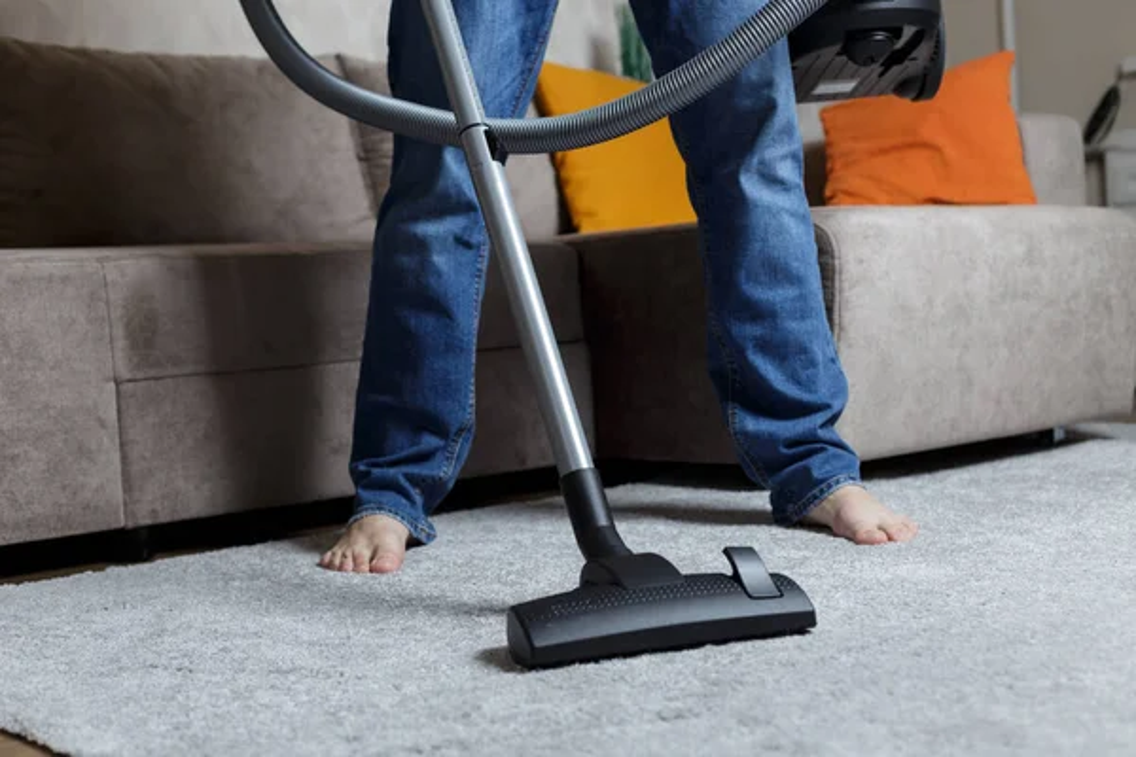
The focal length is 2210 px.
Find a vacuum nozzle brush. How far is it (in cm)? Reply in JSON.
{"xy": [656, 612], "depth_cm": 206.3}
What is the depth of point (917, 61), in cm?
255.4
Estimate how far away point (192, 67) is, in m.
3.23
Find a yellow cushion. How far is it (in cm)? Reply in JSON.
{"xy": [614, 163], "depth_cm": 357.7}
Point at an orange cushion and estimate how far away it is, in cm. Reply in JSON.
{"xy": [932, 144], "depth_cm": 350.5}
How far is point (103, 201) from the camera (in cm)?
307.7
